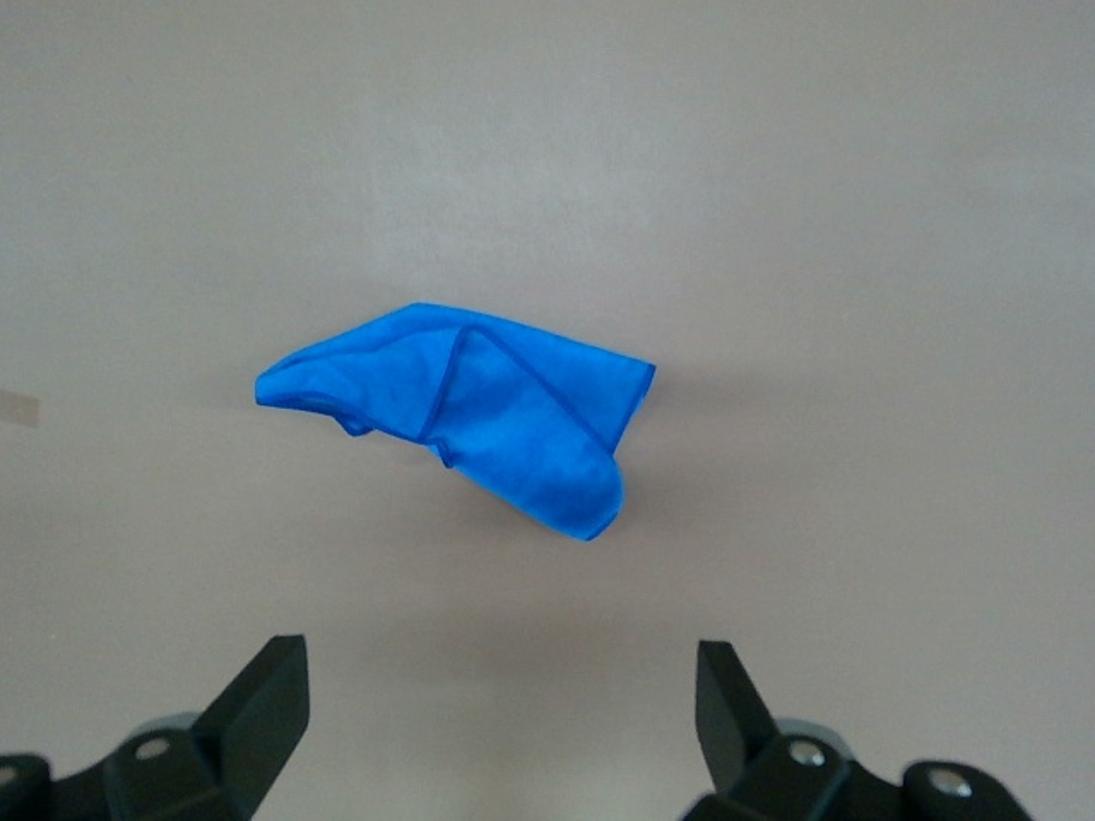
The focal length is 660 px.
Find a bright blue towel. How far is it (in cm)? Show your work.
Location: (526, 409)
Opposite edges: (307, 348), (613, 451)
Apparent size = sqrt((613 - 307)^2 + (451 - 348)^2) = 323 px
Real size: about 23.8 cm
Distance = focal length * real size / apparent size = 660 * 23.8 / 323 = 48.6 cm
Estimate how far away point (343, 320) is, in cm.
49.8
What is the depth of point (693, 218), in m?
0.486
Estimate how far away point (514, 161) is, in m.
0.476
